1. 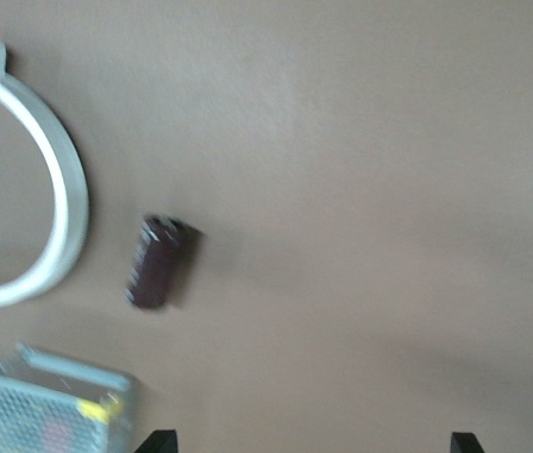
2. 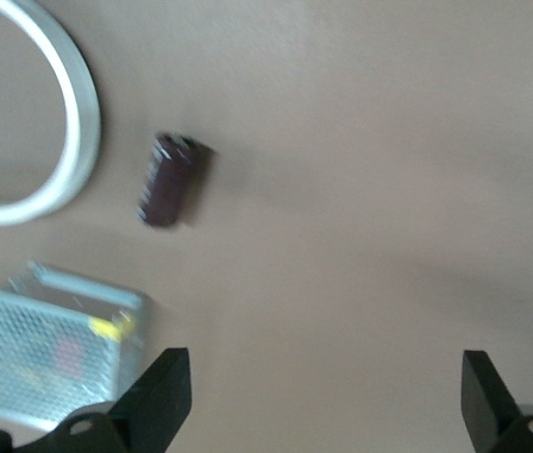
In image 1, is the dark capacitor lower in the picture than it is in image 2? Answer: yes
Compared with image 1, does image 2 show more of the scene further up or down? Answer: down
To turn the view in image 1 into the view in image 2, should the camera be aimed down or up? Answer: down
